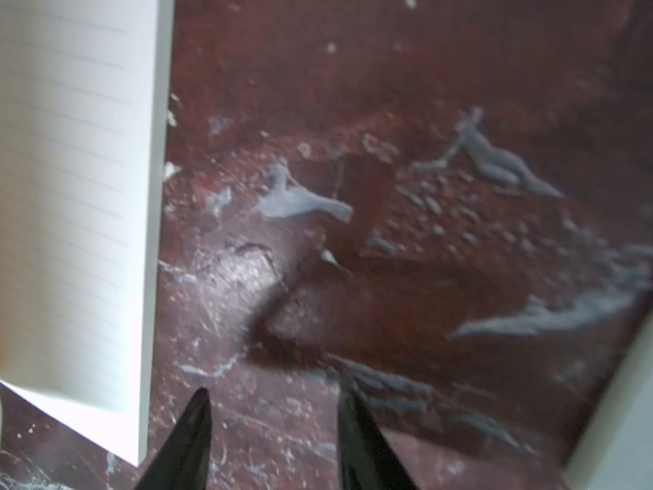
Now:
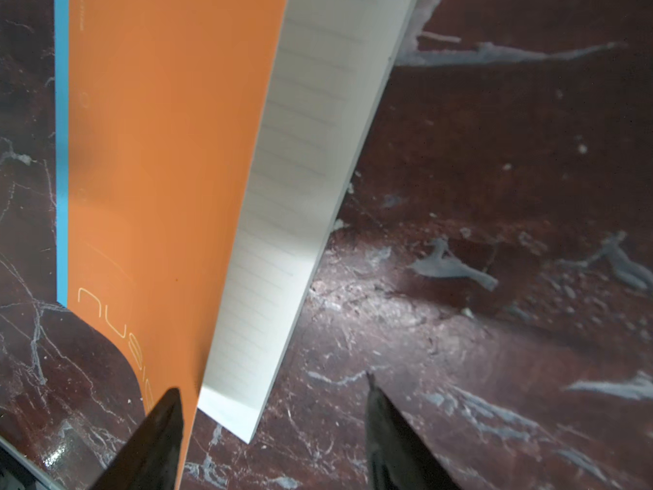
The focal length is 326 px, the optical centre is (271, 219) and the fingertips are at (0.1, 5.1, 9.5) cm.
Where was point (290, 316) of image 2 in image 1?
[139, 298]
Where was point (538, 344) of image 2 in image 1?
[412, 282]
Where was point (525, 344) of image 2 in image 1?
[398, 285]
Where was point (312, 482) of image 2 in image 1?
out of view
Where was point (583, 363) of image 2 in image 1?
[465, 298]
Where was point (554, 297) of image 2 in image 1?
[417, 216]
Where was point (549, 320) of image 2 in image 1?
[417, 248]
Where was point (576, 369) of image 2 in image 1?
[460, 308]
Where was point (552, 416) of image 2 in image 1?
[445, 374]
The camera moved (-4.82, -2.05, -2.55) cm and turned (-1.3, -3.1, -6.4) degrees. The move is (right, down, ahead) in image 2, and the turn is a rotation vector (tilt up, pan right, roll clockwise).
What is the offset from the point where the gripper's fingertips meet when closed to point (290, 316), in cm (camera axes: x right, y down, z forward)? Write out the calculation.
Match in image 1: (139, 298)
Lens distortion: small
Corrected for the turn = (139, 298) rotated by (1.3, 3.1, 6.4) degrees = (152, 275)
Shift in x = 152 - 290 = -138 px
Pixels from centre = 152 - 271 = -119 px
Depth = (focal length * move right - pixels from centre * move ahead) / shift = (326 * (-4.82) - (-119) * (-2.55)) / (-138) = (-1571.32 - 303.45) / (-138) = -1874.77 / (-138) = 13.6 cm
Right of the camera ≈ 0.8 cm
Down from the camera ≈ 3.8 cm
Offset = (right, down, depth) - fingertips = (0.8, 3.8, 13.6) - (0.1, 5.1, 9.5) = (0.7, -1.3, 4.1) cm
Would the fingertips close on that exact spot? no
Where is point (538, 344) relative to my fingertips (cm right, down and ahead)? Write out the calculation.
Match in image 1: (412, 282)
Lens distortion: small
Corrected for the turn = (412, 282) rotated by (1.3, 3.1, 6.4) degrees = (425, 292)
Shift in x = 425 - 538 = -113 px
Pixels from centre = 425 - 271 = 154 px
Depth = (focal length * move right - pixels from centre * move ahead) / shift = (326 * (-4.82) - 154 * (-2.55)) / (-113) = (-1571.32 - (-392.7)) / (-113) = -1178.62 / (-113) = 10.4 cm
Right of the camera ≈ 8.5 cm
Down from the camera ≈ 3.7 cm
Offset = (right, down, depth) - fingertips = (8.5, 3.7, 10.4) - (0.1, 5.1, 9.5) = (8.4, -1.4, 0.9) cm
Would the fingertips close on that exact spot? no
